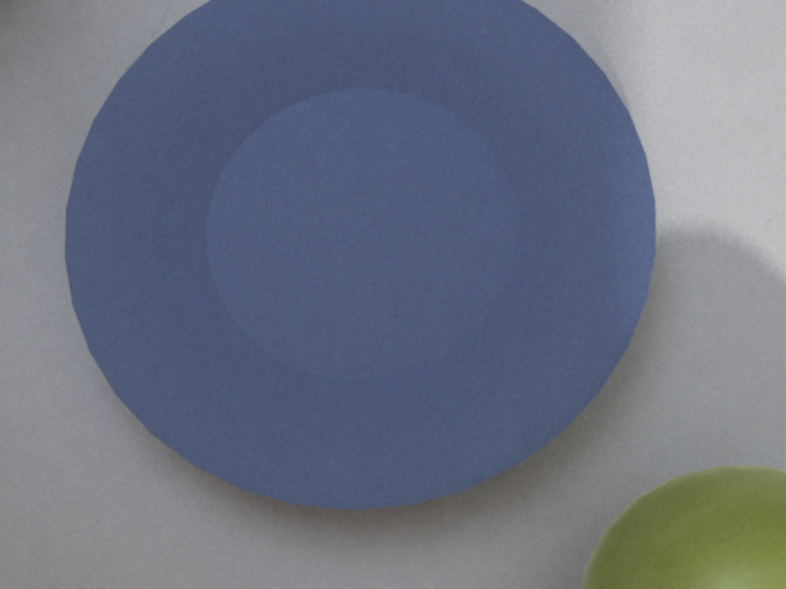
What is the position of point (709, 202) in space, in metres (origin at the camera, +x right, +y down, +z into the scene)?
(0.094, -0.027, 0.248)

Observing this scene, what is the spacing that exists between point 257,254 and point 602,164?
0.333 feet

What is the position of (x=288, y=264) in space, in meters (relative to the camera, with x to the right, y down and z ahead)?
(-0.030, -0.009, 0.241)

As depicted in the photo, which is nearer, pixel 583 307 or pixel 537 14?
pixel 583 307

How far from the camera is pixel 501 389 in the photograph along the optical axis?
0.723ft

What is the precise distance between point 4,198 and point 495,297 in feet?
0.495

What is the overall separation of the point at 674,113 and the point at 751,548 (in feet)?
0.472

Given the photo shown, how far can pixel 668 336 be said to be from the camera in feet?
0.775

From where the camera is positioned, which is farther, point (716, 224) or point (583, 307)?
point (716, 224)

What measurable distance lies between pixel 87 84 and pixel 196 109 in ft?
0.141

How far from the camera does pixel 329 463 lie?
213 millimetres

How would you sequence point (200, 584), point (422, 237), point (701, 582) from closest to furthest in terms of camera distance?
point (701, 582), point (200, 584), point (422, 237)

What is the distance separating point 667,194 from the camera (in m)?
0.249

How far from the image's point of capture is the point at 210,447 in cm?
21.3

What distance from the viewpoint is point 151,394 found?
217mm

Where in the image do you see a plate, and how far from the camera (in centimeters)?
(360, 242), 24.2 centimeters

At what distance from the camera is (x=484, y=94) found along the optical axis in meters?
0.250

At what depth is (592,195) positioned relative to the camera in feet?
0.769
